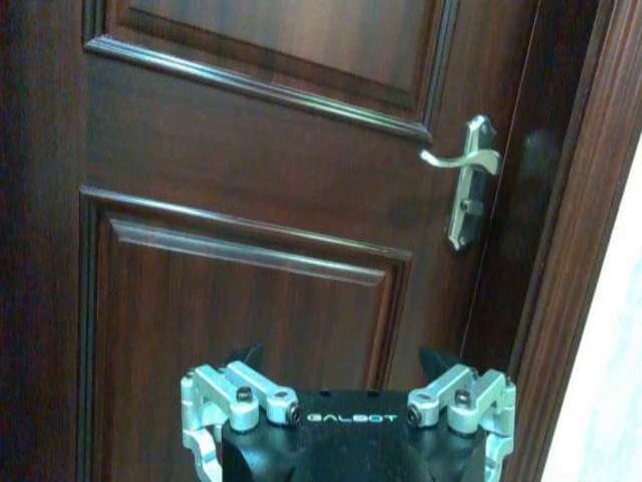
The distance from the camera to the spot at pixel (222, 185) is 17.6 in.
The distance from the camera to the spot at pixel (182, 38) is 16.1 in.
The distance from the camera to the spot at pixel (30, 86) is 15.6 in.
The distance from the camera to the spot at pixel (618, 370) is 18.9 in.
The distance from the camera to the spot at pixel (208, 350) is 19.4 in.
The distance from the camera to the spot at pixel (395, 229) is 19.6 in.
